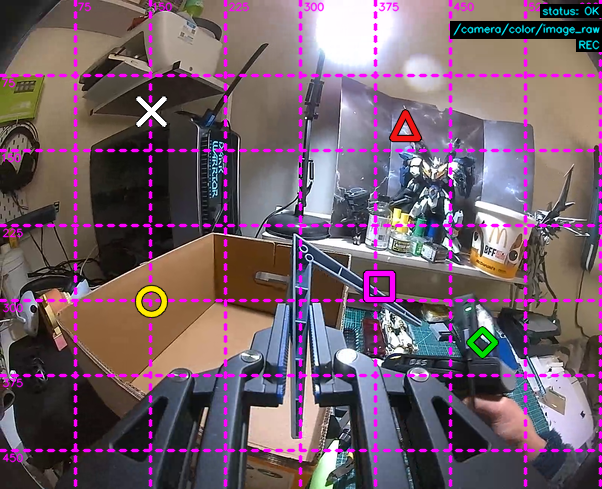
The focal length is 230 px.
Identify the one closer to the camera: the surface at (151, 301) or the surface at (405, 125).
The surface at (151, 301).
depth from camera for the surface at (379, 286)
0.559 m.
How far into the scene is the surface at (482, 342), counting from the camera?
0.174 m.
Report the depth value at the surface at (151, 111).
0.585 m.
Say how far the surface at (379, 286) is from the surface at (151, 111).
0.933 m.
